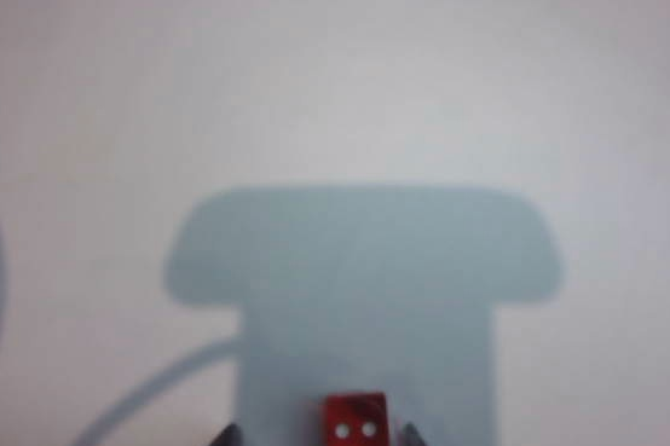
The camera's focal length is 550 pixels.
How far to the left or right of where the gripper is pointing is the red dice, in millimeters? A rough figure will do. -> 6mm right.
